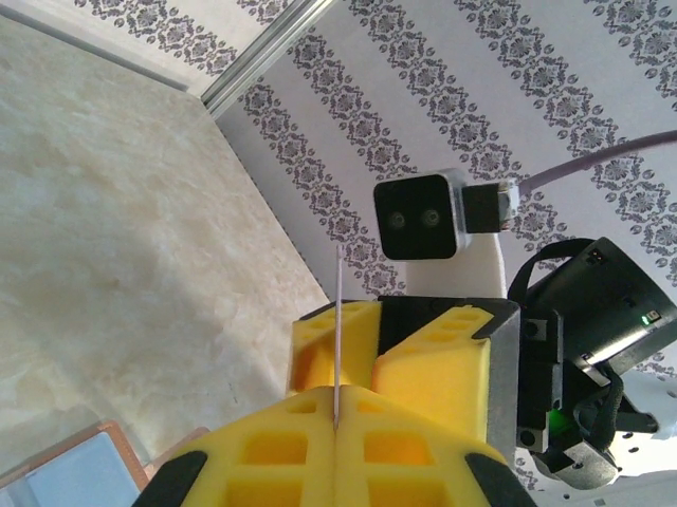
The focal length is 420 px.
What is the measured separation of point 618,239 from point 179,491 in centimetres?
72.4

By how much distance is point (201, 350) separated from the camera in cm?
40.1

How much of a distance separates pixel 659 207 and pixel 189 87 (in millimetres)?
796

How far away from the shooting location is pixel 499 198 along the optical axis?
0.19 metres

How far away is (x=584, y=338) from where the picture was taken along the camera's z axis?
0.23 meters

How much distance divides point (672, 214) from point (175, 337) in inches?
26.88

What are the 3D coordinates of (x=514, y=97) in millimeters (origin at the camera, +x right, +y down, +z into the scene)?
(289, -252, 653)

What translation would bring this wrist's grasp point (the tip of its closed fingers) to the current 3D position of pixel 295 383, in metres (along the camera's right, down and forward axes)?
(-0.013, 0.010, 0.050)

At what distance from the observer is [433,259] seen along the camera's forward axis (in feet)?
0.66

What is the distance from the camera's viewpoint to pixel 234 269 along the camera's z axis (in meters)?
0.53

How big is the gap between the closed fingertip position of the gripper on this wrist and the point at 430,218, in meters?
0.13

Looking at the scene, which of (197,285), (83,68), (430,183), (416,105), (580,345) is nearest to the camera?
(430,183)

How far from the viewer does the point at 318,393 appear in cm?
8.6

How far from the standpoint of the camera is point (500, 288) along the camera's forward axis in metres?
0.20

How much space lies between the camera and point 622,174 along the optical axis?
609mm

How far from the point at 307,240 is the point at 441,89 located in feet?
1.16

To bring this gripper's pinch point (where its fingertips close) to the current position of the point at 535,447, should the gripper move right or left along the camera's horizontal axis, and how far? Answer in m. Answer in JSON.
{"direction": "right", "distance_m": 0.085}

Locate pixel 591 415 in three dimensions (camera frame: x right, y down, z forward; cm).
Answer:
(16.0, 9.7, 25.2)

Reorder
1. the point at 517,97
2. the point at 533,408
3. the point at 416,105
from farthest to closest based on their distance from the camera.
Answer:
the point at 416,105
the point at 517,97
the point at 533,408

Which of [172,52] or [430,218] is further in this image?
[172,52]

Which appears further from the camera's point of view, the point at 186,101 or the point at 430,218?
the point at 186,101

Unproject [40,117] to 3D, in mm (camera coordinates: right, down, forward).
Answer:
(-288, -138, 407)

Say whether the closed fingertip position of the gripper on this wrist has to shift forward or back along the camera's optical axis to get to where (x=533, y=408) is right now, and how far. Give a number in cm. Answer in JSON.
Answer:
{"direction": "forward", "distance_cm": 7.9}

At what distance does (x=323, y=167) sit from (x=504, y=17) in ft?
1.24

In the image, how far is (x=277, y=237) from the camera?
2.264 feet

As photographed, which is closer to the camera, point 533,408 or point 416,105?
point 533,408

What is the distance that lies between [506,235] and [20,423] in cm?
64.9
